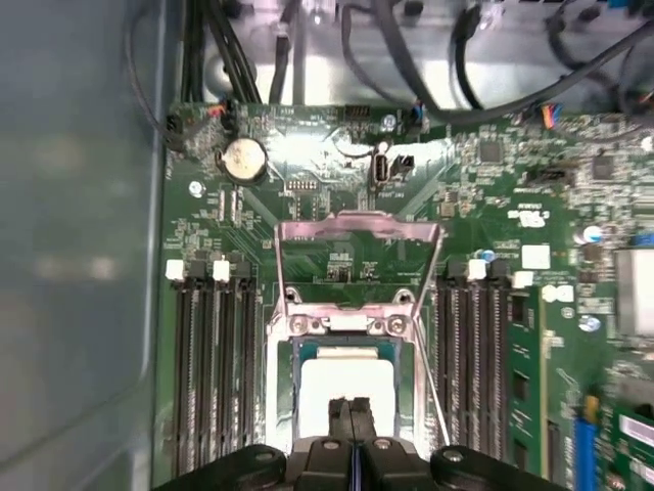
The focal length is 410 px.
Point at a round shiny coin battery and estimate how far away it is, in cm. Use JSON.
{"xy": [243, 158], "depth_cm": 19.5}
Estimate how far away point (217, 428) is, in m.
0.19
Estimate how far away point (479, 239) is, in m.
0.20
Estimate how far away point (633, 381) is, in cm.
16.9
